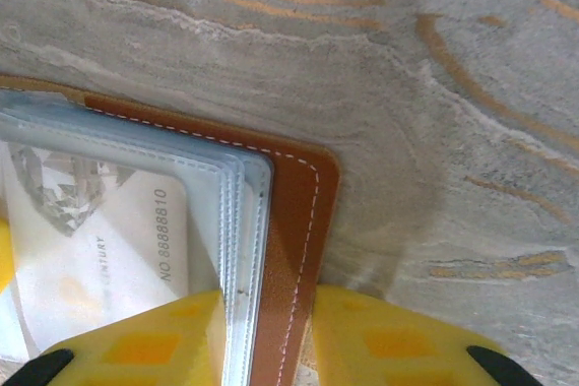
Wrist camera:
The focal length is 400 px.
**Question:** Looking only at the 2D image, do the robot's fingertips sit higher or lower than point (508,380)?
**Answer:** higher

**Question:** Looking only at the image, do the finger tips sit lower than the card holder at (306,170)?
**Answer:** yes

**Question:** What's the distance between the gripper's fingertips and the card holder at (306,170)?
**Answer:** 3.7 centimetres

